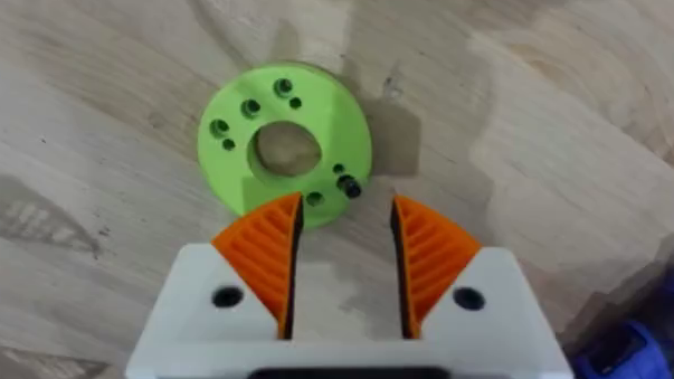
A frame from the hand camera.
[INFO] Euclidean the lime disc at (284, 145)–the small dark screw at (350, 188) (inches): 1.8
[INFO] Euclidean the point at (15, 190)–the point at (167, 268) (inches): 3.9
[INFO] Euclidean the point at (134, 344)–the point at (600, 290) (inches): 12.6
